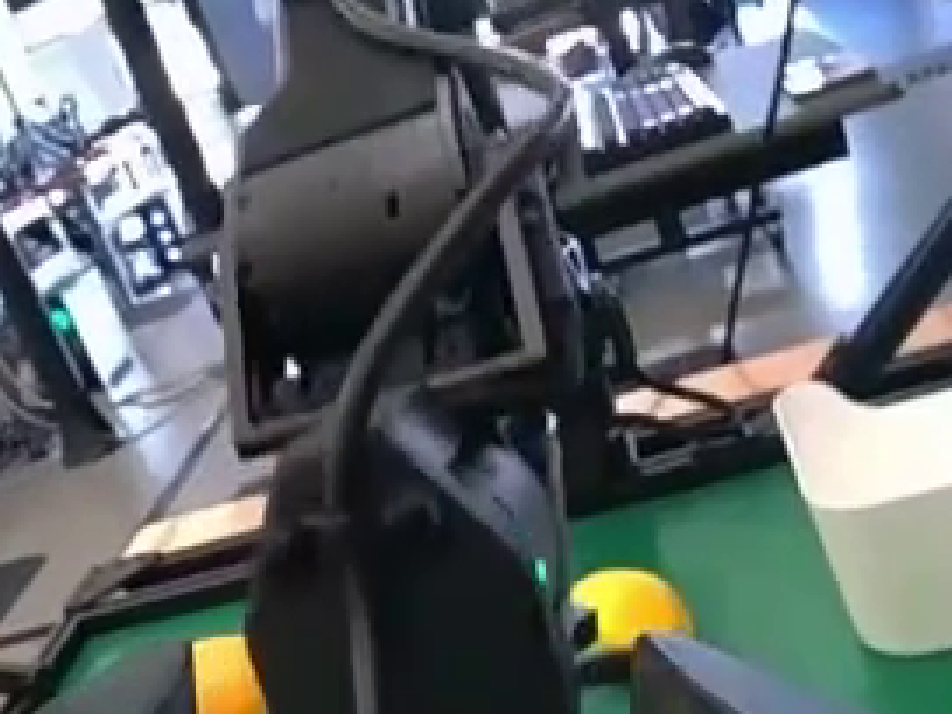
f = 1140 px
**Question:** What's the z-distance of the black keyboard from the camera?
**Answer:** 129.5 centimeters

